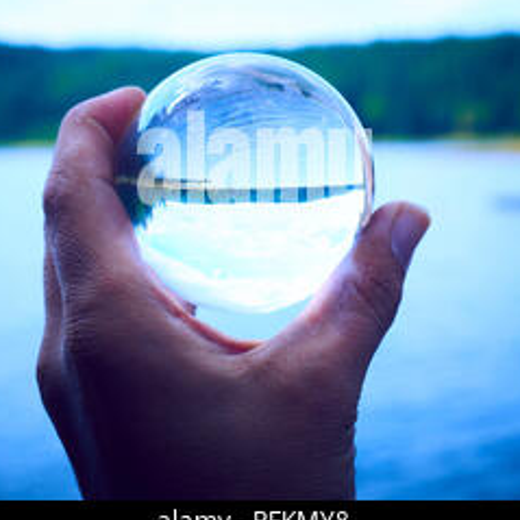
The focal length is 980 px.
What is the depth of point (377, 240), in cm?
30.0
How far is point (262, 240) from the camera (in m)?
0.290
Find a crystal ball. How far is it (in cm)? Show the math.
Location: (244, 181)
Opposite edges: (244, 53), (244, 310)
Size in the image = 310 − 53 = 257 px
Actual size ≈ 7.7 cm
Distance from the camera = focal length × actual size / size in the image = 980 × 7.7 / 257 = 29.4 cm
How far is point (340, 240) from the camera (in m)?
0.303
